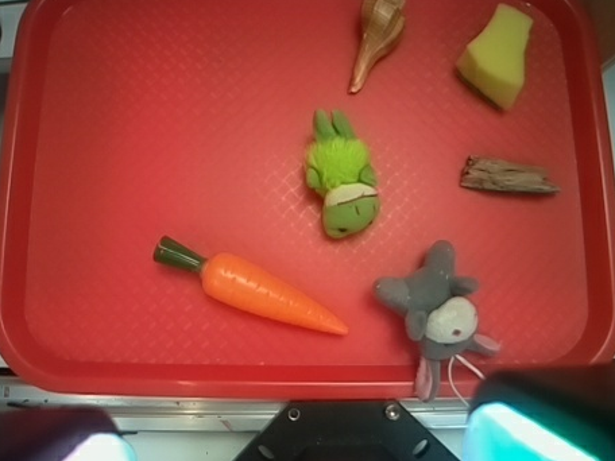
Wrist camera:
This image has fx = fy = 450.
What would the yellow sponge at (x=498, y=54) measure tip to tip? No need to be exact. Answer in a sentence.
The true length of the yellow sponge at (x=498, y=54), not its pixel size, is 6 centimetres.
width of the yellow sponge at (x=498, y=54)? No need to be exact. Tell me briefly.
For the yellow sponge at (x=498, y=54), the width is 4 centimetres.
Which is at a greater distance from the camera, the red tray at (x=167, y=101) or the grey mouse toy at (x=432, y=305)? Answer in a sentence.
Between the red tray at (x=167, y=101) and the grey mouse toy at (x=432, y=305), the more distant from the lens is the red tray.
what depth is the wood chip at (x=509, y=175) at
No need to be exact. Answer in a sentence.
From the lens, the wood chip at (x=509, y=175) is about 29 centimetres away.
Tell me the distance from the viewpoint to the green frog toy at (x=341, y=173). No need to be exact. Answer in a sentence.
Relative to the camera, the green frog toy at (x=341, y=173) sits at a depth of 27 centimetres.
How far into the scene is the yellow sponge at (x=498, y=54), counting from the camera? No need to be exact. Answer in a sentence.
The z-distance from the camera to the yellow sponge at (x=498, y=54) is 28 centimetres.
